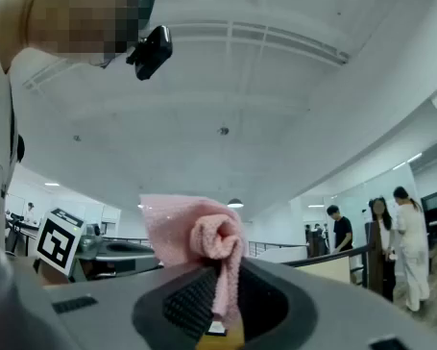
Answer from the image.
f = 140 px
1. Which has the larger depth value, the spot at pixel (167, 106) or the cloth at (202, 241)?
The spot at pixel (167, 106).
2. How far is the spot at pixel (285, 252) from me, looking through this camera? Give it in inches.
94.1 inches.
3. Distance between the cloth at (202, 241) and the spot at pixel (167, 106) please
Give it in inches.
122.2 inches.
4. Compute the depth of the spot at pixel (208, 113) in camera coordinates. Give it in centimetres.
284.3 centimetres.
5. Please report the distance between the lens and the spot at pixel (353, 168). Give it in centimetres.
295.5 centimetres.
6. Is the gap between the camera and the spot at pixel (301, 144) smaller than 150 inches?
Yep.
